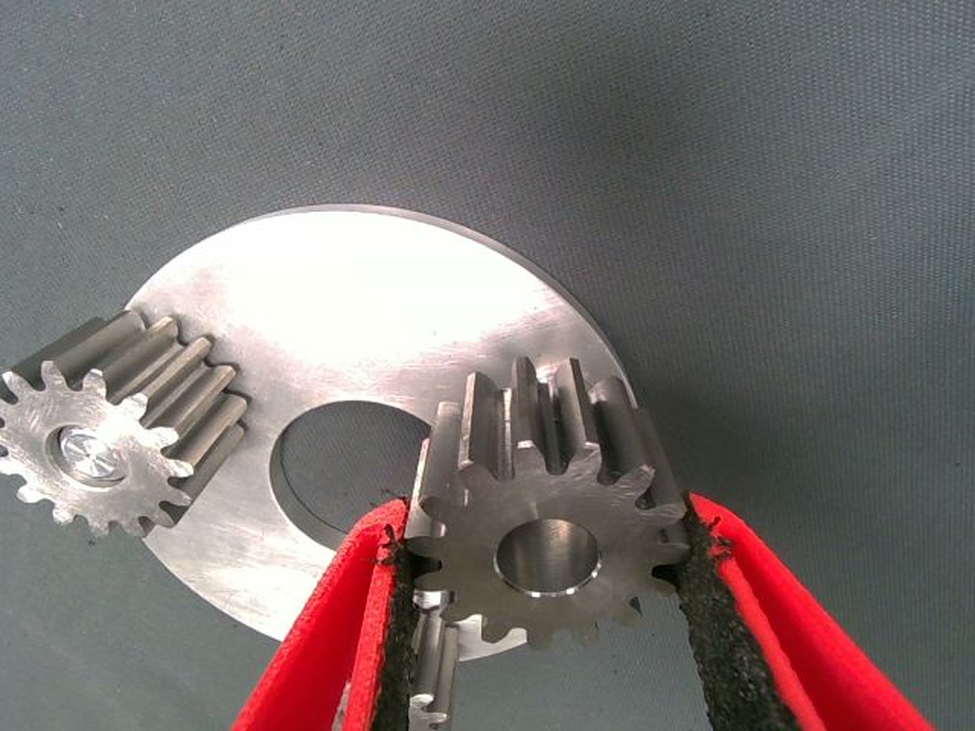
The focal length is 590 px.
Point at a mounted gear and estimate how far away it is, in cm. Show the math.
Position in the image: (119, 419)
Endpoints: (51, 501), (178, 331)
Size in pixels = sqrt((178 - 51)^2 + (501 - 331)^2) = 212 px
Physical size ≈ 4.2 cm
Depth = focal length * physical size / size in pixels = 590 * 4.2 / 212 = 11.7 cm
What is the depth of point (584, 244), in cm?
12.5
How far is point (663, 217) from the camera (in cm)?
12.1
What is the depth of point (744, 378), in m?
0.137
